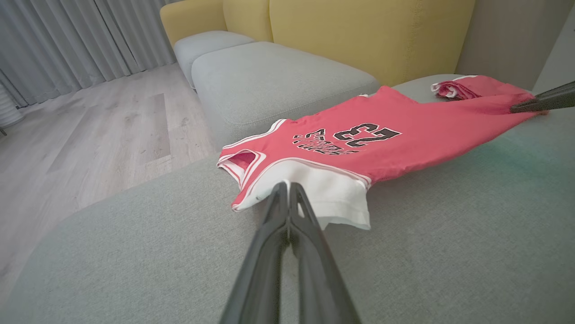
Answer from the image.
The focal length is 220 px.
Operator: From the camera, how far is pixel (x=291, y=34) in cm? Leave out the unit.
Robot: 127.0
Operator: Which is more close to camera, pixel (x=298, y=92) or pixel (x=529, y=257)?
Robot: pixel (x=529, y=257)
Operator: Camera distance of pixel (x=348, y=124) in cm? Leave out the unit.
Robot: 42.2
